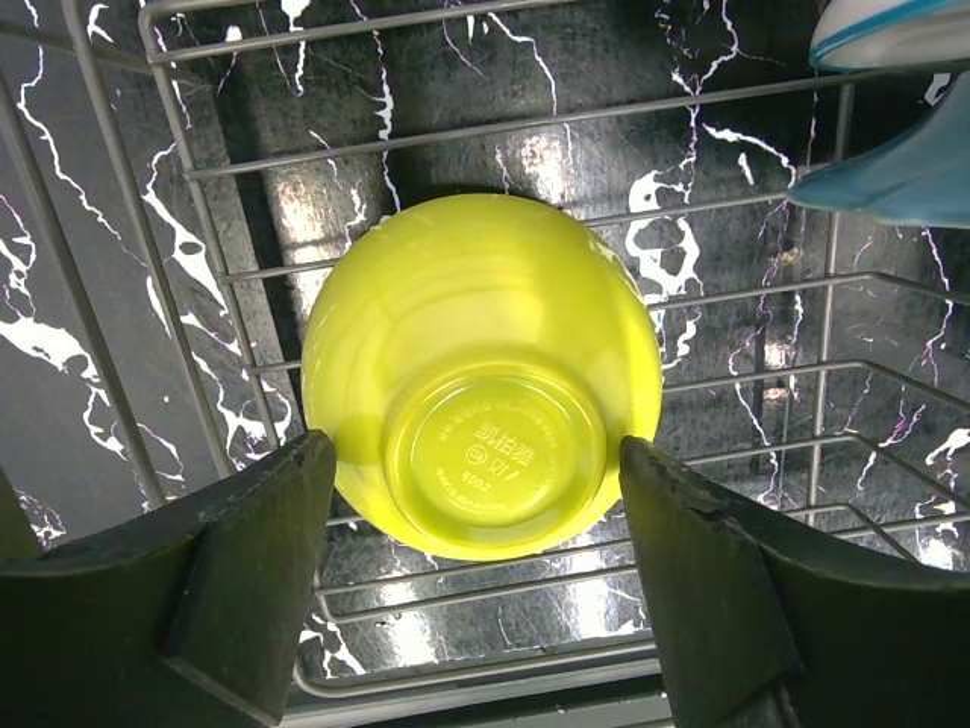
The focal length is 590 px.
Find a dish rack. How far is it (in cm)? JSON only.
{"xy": [379, 599], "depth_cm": 25.5}
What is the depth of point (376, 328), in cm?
13.7
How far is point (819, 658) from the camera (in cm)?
6.5
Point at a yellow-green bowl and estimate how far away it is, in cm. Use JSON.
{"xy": [482, 357], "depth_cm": 12.8}
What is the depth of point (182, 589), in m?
0.071
